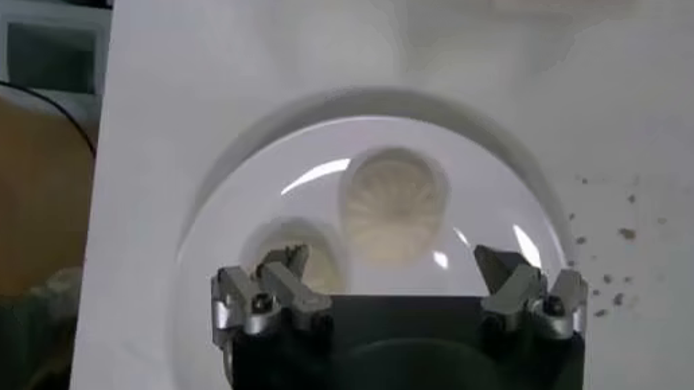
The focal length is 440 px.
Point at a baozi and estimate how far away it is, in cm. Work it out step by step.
Position in the image: (394, 203)
Edge pixels: (381, 264), (401, 148)
Apparent size = √((401 − 381)² + (264 − 148)²) = 118 px
Actual size ≈ 9.5 cm
Depth = focal length × actual size ÷ apparent size = 440 × 9.5 ÷ 118 = 35.4 cm
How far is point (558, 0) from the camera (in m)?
0.365
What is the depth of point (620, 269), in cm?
36.6
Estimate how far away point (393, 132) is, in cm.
33.4
